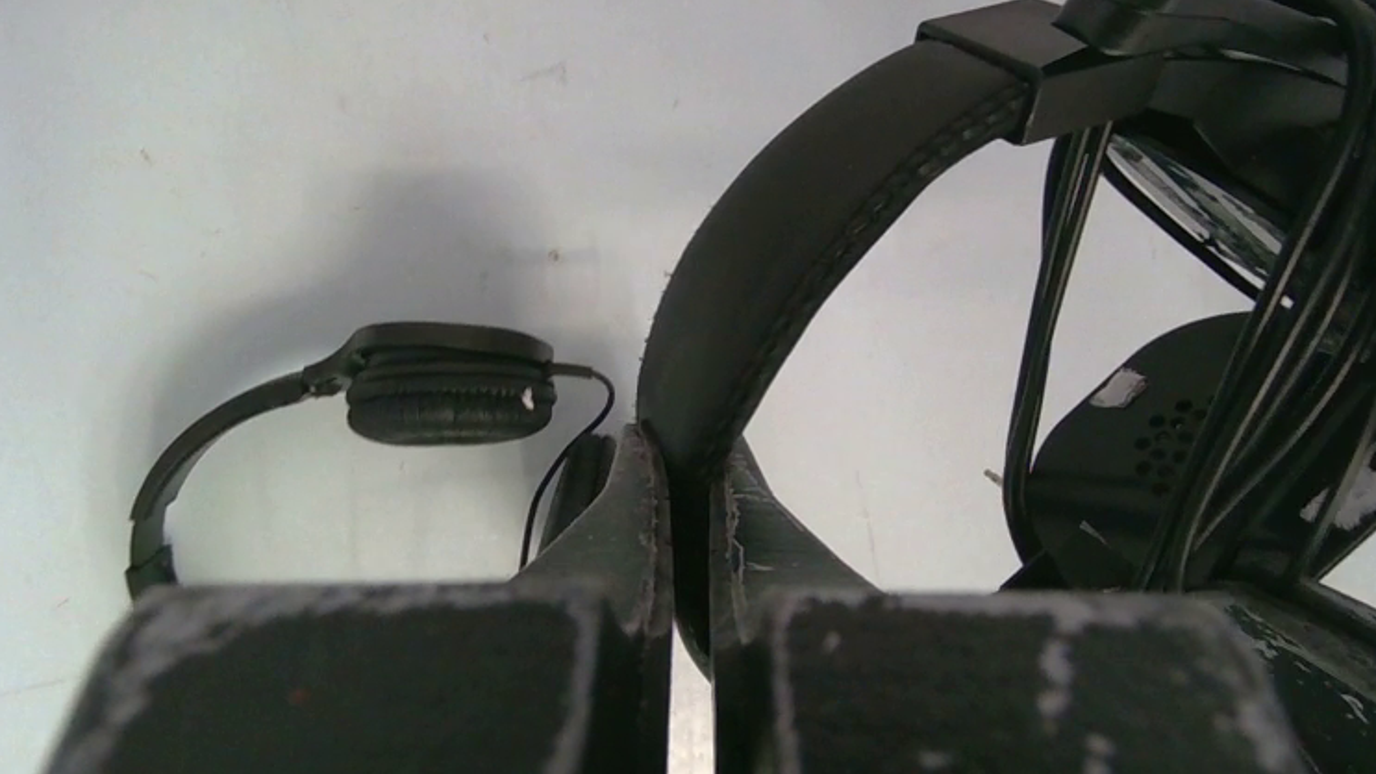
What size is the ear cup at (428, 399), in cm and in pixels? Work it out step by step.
Actual size ~ 6.4 cm
Edges: (347, 399), (554, 399)
Size in pixels = 554 - 347 = 207 px
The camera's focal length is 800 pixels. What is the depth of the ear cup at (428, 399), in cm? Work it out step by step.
Depth = focal length * actual size / size in pixels = 800 * 6.4 / 207 = 24.7 cm
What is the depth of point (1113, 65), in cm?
10.9
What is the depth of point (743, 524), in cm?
9.6
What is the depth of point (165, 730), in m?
0.030
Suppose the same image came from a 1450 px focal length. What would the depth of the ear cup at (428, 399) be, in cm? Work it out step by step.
Depth = focal length * actual size / size in pixels = 1450 * 6.4 / 207 = 44.8 cm
